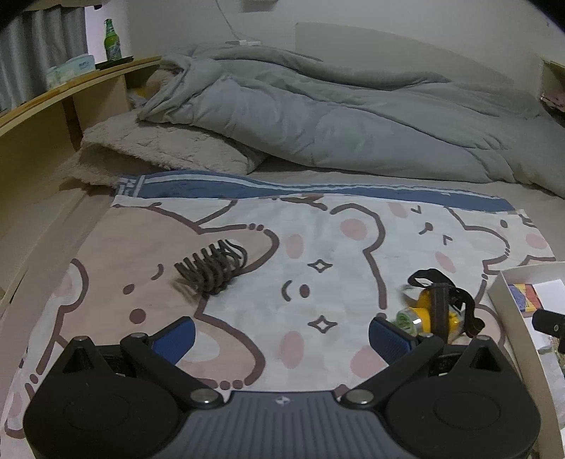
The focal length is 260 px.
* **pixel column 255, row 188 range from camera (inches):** 20.6
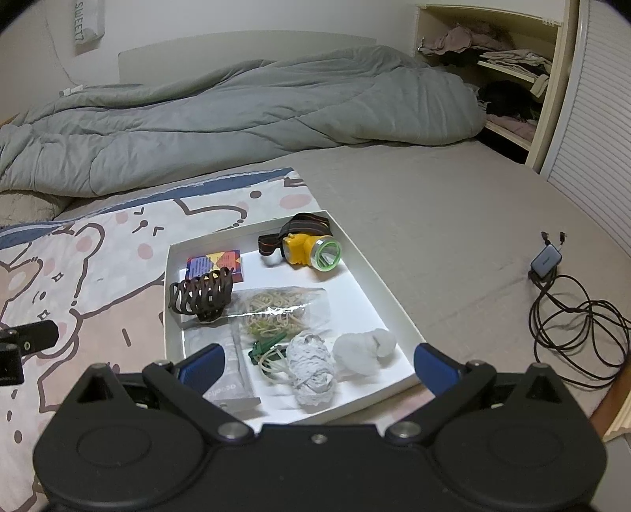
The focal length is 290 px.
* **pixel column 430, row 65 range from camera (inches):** 44.9
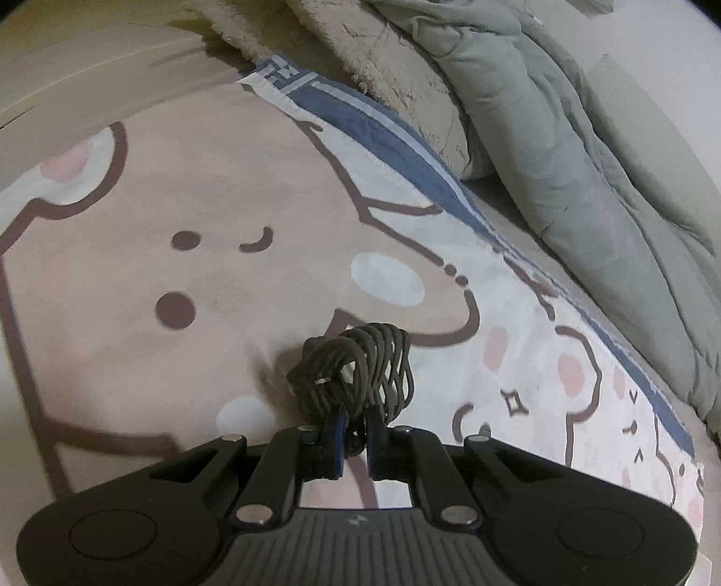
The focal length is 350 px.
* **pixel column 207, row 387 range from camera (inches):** 6.9
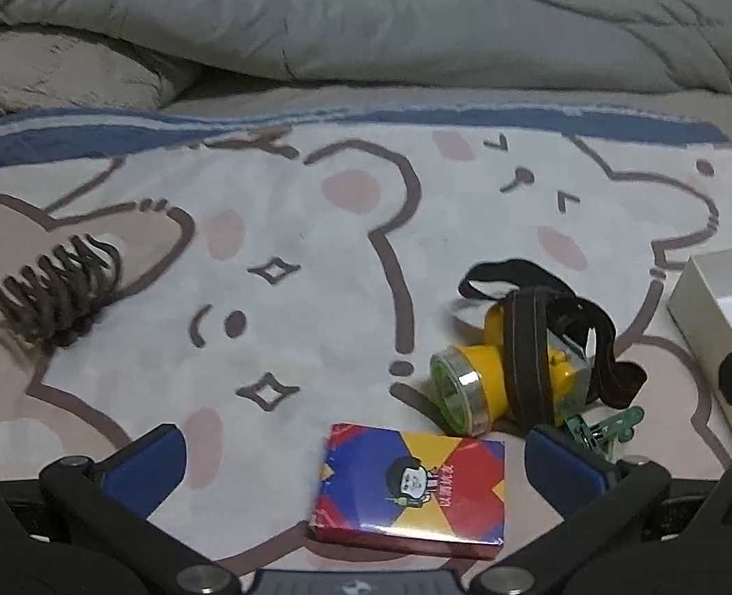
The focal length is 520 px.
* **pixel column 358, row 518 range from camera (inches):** 9.0
